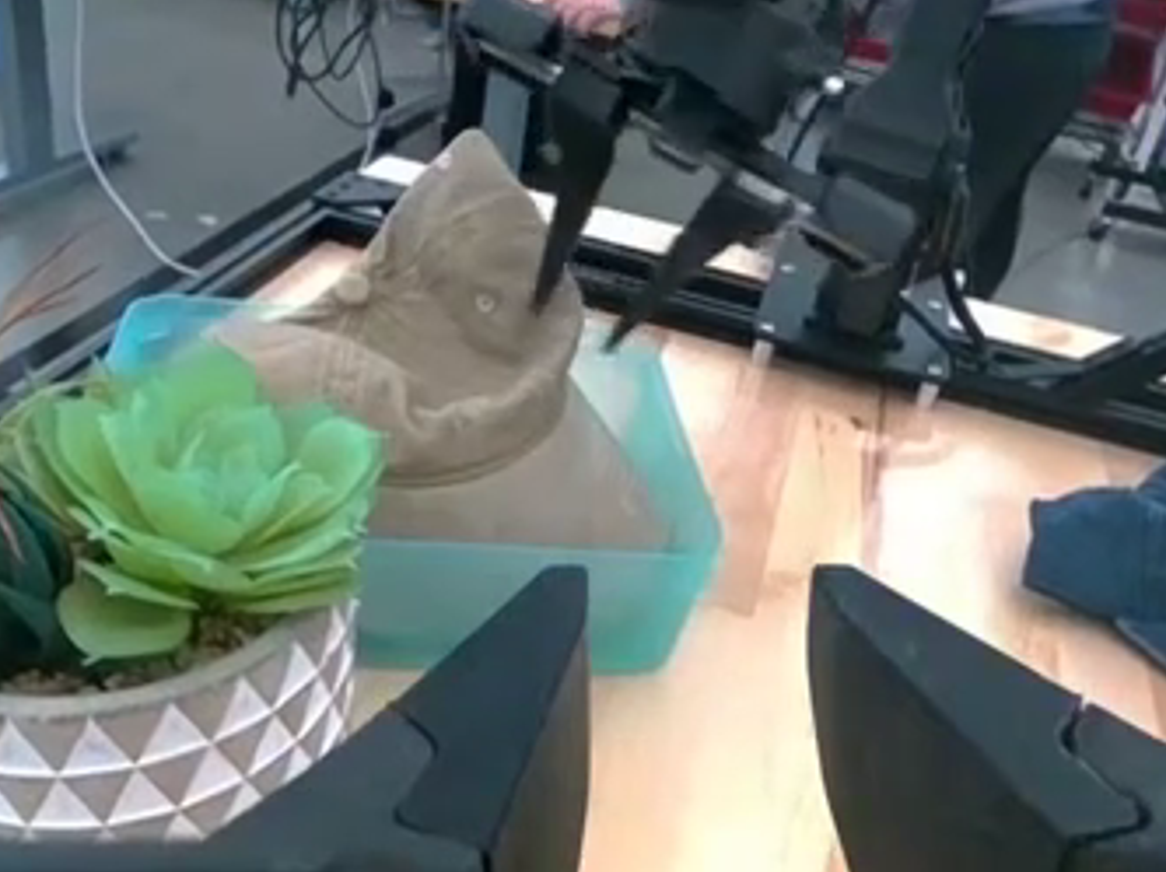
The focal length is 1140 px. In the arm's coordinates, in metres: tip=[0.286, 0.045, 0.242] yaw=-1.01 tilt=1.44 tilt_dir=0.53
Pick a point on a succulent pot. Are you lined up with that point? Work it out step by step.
Succulent pot: at (103, 716)
Spot straight below the gripper: below the picture
Offset right in the picture ≈ -0.103 m
Offset up in the picture ≈ 0.107 m
Picture right, in the arm's axes = (cos(yaw), sin(yaw)) = (cos(-1.01), sin(-1.01)) = (0.532, -0.847)
Picture up, in the arm's axes = (-sin(yaw), cos(yaw)) = (0.847, 0.532)
Move = offset right * picture right + offset up * picture up = -0.103 * (0.532, -0.847) + 0.107 * (0.847, 0.532) = (0.036, 0.144) m
New position = tip + move = (0.286, 0.045) + (0.036, 0.144) = (0.322, 0.189) m
Length of the move = sqrt(0.036^2 + 0.144^2) = 0.148 m
Lined up (within 0.02 m)? 0.148 >= 0.02, so no
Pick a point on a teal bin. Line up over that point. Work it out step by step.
Teal bin: at (656, 544)
Spot straight below the gripper: below the picture
Offset right in the picture ≈ 0.044 m
Offset up in the picture ≈ 0.301 m
Picture right, in the arm's axes = (cos(yaw), sin(yaw)) = (cos(-1.01), sin(-1.01)) = (0.532, -0.847)
Picture up, in the arm's axes = (-sin(yaw), cos(yaw)) = (0.847, 0.532)
Move = offset right * picture right + offset up * picture up = 0.044 * (0.532, -0.847) + 0.301 * (0.847, 0.532) = (0.278, 0.123) m
New position = tip + move = (0.286, 0.045) + (0.278, 0.123) = (0.564, 0.168) m
Length of the move = sqrt(0.278^2 + 0.123^2) = 0.304 m
Lined up before moving (within 0.02 m)? 0.304 >= 0.02, so no
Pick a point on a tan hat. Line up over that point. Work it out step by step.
Tan hat: at (435, 362)
Spot straight below the gripper: below the picture
Offset right in the picture ≈ -0.054 m
Offset up in the picture ≈ 0.320 m
Picture right, in the arm's axes = (cos(yaw), sin(yaw)) = (cos(-1.01), sin(-1.01)) = (0.532, -0.847)
Picture up, in the arm's axes = (-sin(yaw), cos(yaw)) = (0.847, 0.532)
Move = offset right * picture right + offset up * picture up = -0.054 * (0.532, -0.847) + 0.320 * (0.847, 0.532) = (0.242, 0.216) m
New position = tip + move = (0.286, 0.045) + (0.242, 0.216) = (0.528, 0.261) m
Length of the move = sqrt(0.242^2 + 0.216^2) = 0.324 m
Lined up before moving (within 0.02 m)? 0.324 >= 0.02, so no
